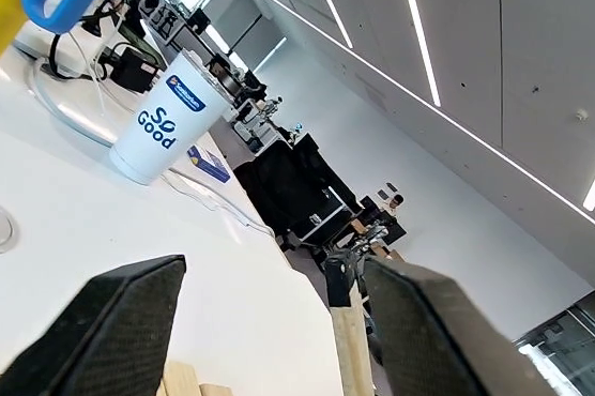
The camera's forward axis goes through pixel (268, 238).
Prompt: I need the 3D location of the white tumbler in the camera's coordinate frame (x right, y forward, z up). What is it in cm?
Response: (-10.5, 40.2, 17.3)

